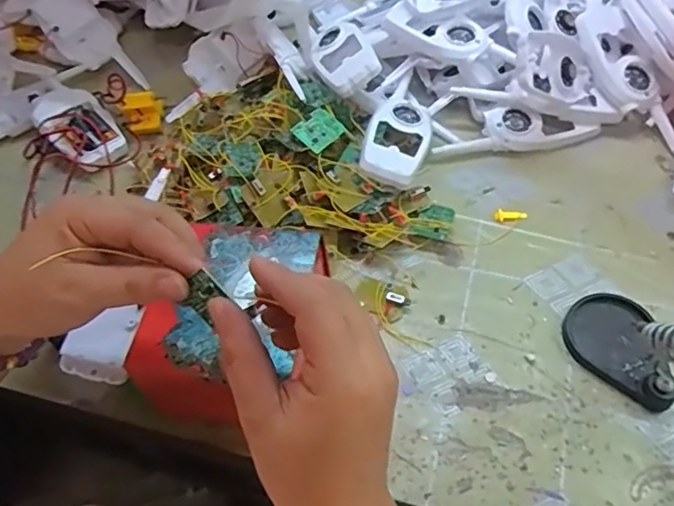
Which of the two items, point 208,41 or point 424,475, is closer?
point 424,475

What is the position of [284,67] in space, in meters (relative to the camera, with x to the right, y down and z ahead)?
(-0.052, -0.187, 0.593)

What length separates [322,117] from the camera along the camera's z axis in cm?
54.1

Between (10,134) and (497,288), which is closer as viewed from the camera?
(497,288)

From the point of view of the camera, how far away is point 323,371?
0.237m

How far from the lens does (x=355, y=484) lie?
0.793ft

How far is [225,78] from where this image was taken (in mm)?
648

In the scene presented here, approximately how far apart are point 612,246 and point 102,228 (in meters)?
0.410

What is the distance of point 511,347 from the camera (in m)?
0.450

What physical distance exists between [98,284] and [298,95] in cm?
36.5

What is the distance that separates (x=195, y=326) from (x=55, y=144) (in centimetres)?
31.6

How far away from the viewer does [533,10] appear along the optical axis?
57.5cm

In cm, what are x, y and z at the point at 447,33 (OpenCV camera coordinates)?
(10.9, -21.5, 57.7)

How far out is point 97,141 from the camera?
23.32 inches

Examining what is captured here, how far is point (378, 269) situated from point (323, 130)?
5.53 inches

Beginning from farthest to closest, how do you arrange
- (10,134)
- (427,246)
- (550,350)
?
(10,134) → (427,246) → (550,350)

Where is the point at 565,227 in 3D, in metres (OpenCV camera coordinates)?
(0.199, -0.022, 0.513)

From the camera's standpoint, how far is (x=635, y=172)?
0.543m

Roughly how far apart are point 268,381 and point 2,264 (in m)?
0.151

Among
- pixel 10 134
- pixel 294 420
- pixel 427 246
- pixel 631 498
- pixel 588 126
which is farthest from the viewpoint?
pixel 10 134

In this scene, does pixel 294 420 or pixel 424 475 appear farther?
pixel 424 475

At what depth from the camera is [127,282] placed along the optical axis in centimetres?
28.0

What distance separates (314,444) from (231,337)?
0.058 metres
